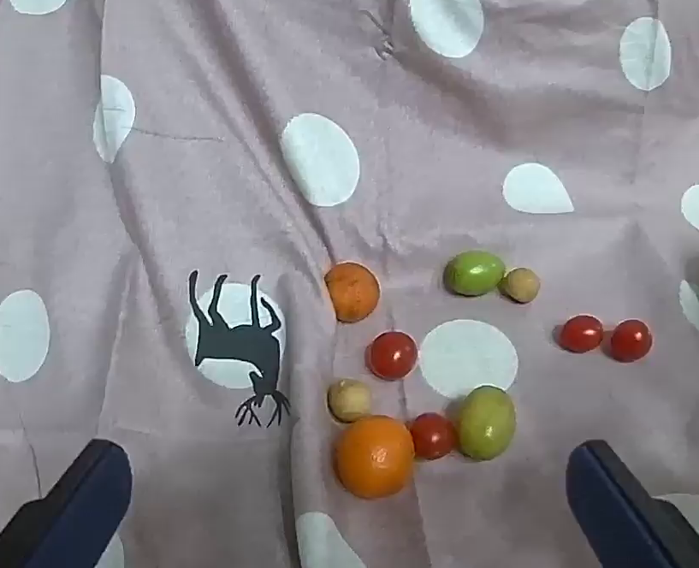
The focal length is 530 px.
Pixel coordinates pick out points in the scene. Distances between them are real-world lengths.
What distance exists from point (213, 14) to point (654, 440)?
434 millimetres

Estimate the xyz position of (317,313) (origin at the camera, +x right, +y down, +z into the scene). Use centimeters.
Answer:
(-2.1, 1.9, 34.2)

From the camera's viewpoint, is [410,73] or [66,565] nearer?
[66,565]

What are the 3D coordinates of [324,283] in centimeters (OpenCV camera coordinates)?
(-1.7, 0.0, 35.9)

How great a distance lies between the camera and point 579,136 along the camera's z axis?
43.8 centimetres

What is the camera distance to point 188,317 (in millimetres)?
330

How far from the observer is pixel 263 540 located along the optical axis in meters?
0.26

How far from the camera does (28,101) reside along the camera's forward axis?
36.3 centimetres

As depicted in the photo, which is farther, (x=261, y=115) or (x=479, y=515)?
(x=261, y=115)

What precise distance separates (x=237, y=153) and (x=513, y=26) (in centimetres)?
24.6

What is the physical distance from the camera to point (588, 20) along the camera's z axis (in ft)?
1.24

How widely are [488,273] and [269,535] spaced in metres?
0.24

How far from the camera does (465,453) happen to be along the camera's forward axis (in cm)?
29.3

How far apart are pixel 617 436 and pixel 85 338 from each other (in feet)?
1.18

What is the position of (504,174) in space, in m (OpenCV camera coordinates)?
(0.137, -0.098, 0.443)

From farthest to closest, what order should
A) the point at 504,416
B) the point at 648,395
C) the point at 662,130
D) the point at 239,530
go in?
the point at 662,130, the point at 648,395, the point at 504,416, the point at 239,530

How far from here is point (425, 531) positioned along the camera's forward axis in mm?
248

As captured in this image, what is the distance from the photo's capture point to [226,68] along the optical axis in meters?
0.37

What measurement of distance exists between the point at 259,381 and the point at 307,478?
0.09 metres

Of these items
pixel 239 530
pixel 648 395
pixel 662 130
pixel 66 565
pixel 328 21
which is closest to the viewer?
pixel 66 565

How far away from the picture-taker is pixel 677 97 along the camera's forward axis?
42.6cm

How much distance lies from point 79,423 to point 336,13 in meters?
0.36

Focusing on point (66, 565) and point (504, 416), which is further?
point (504, 416)
